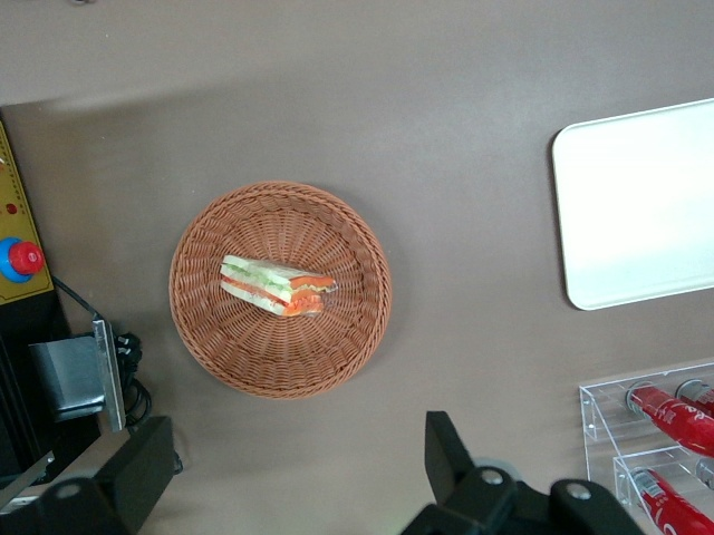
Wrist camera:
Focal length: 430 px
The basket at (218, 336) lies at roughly 24.1 inches from the camera.
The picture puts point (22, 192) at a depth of 22.9 inches.
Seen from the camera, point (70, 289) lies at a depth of 24.3 inches.
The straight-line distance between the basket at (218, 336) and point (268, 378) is 3.7 inches.
